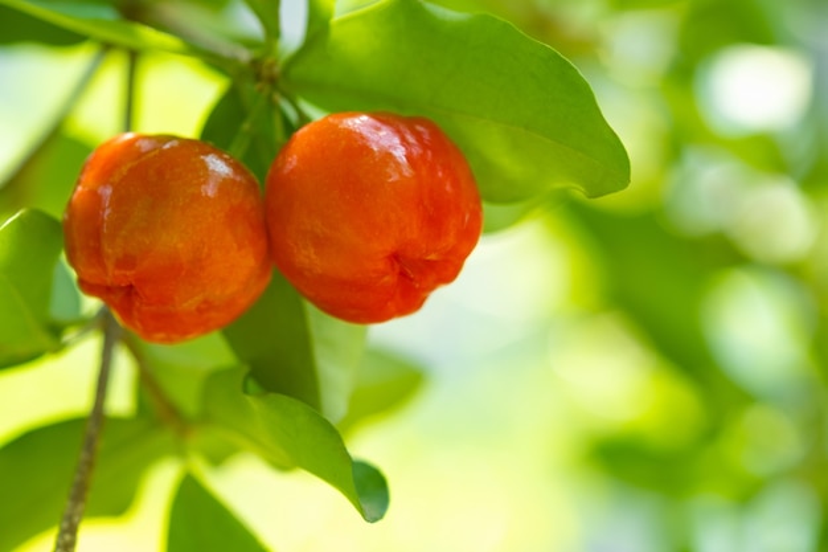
**Question:** How wide do my fingers need to spread to hold the acerola cherry at (371, 213)?
**Answer:** 0.022 metres

**Question:** What's the camera's distance to the green leaf at (294, 440)?
[a] 0.191 metres
[b] 0.536 metres
[c] 0.898 metres
[d] 0.320 metres
**Answer:** a

**Question:** Checking: how far is the acerola cherry at (371, 213) from my camera right now?
[a] 0.075 metres
[b] 0.118 metres
[c] 0.187 metres
[d] 0.295 metres
**Answer:** c

